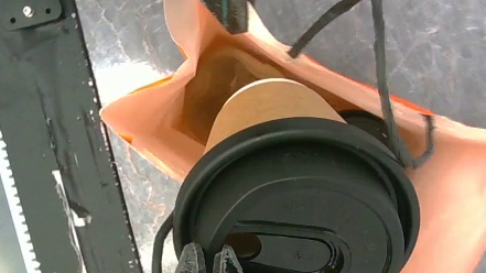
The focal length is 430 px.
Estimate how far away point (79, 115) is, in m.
0.479
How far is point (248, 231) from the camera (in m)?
0.144
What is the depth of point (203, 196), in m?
0.148
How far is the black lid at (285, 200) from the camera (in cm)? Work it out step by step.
True size: about 7.7 cm
Endpoints: (206, 154), (400, 268)
Size in pixels = sqrt((400 - 206)^2 + (268 - 154)^2) = 225 px
Depth = focal length * true size / size in pixels = 430 * 7.7 / 225 = 14.7 cm
